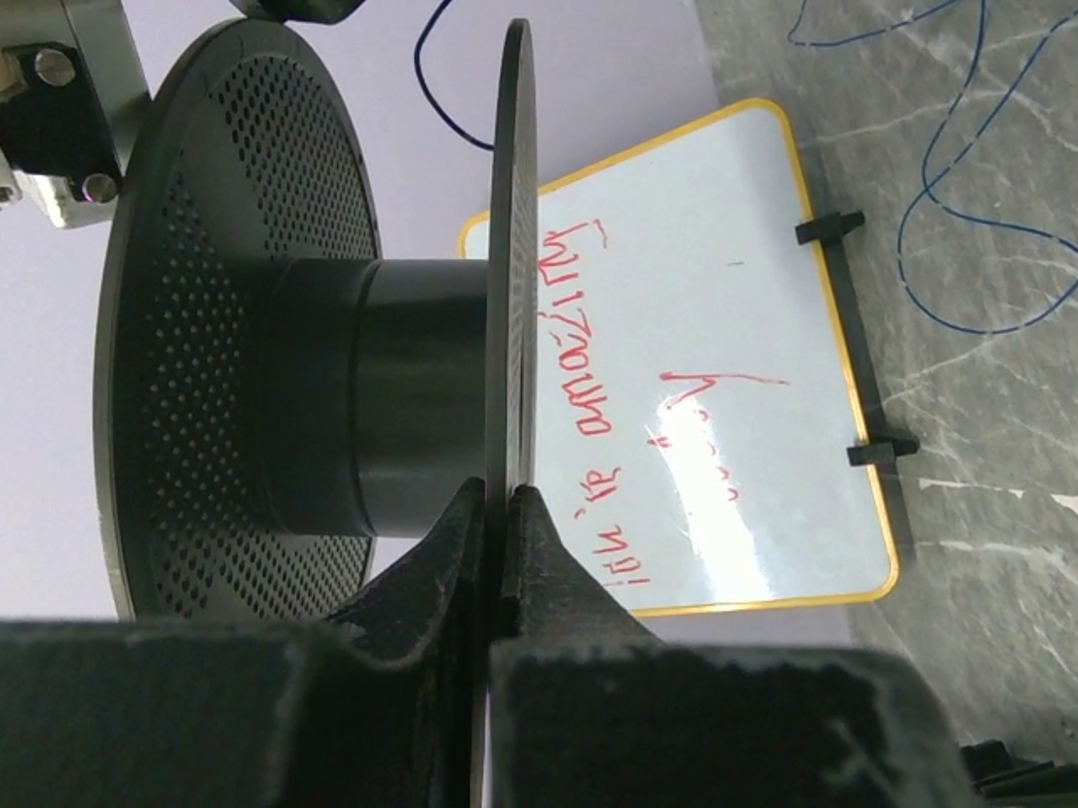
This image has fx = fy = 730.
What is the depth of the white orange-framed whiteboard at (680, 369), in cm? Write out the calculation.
Physical size ≈ 34.9 cm
Opposite edges: (627, 150), (739, 608)
Size in the image = √((739 - 627)² + (608 - 150)²) = 471 px
Depth = focal length · physical size / size in the image = 730 · 34.9 / 471 = 54.1 cm
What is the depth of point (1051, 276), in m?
0.328
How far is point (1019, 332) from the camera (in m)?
0.356
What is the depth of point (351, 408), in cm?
17.0
